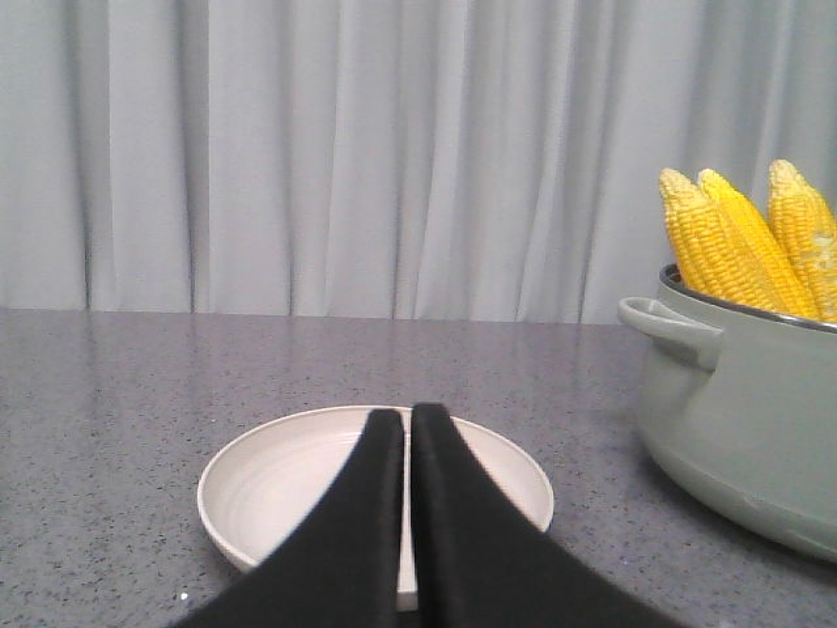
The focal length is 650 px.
How far should the hand move laterally to line up with the white plate at column 302, row 457? A rough figure will do. Answer in a sentence.
It's 6 cm to the left.
Estimate depth: the white plate at column 302, row 457. A rough figure will do. Tell me briefly.
Depth: 42 cm.
How far up or down in the gripper frame must the TCP shift to be aligned with the white plate at column 302, row 457? A rough figure will do. Answer in a sentence.
Jog 19 cm down.
